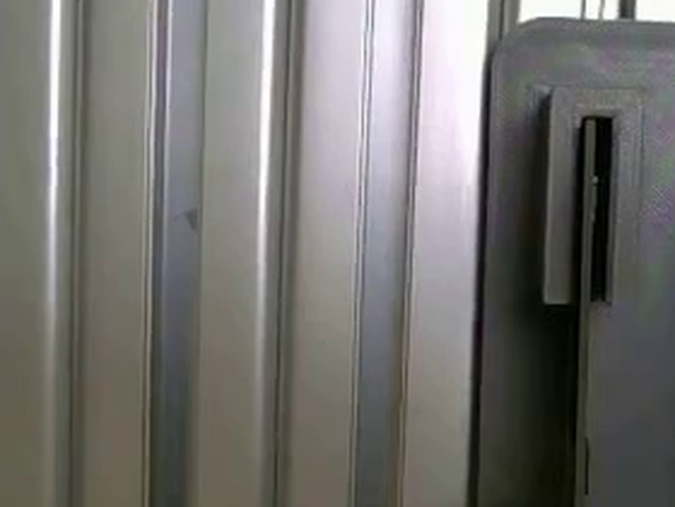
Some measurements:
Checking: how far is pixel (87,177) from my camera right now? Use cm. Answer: About 19.0 centimetres.
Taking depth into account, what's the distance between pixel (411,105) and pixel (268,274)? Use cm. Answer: Straight line: 4.2 centimetres.
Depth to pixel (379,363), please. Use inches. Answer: Approximately 7.3 inches.
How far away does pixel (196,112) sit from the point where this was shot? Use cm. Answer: Approximately 18.8 centimetres.
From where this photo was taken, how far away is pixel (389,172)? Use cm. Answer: The depth is 18.3 centimetres.
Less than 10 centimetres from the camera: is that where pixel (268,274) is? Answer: No.
